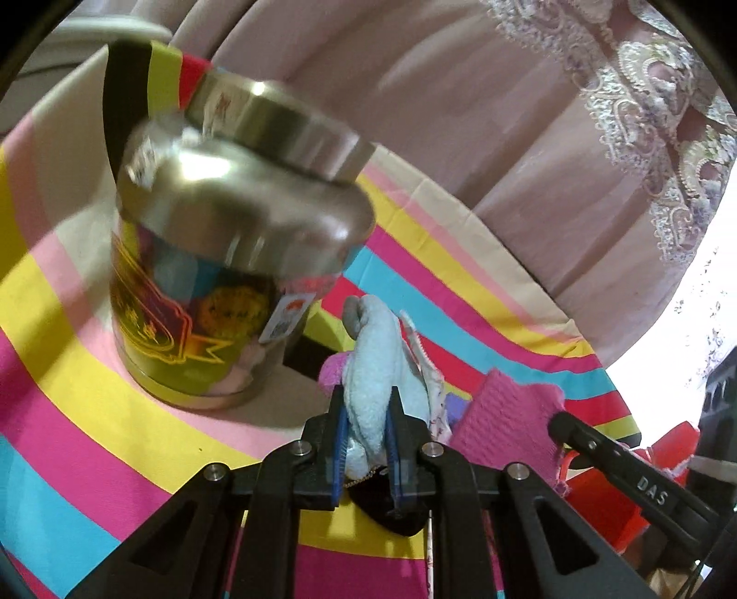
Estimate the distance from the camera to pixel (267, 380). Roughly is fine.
It's about 194 millimeters away.

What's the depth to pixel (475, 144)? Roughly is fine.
Roughly 357 millimeters.

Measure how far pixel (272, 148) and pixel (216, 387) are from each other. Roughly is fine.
That's roughly 119 millimeters.

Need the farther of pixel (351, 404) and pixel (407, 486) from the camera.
Pixel (351, 404) is further away.

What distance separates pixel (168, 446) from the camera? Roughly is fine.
Its depth is about 117 millimeters.

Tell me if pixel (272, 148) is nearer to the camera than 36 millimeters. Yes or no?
no

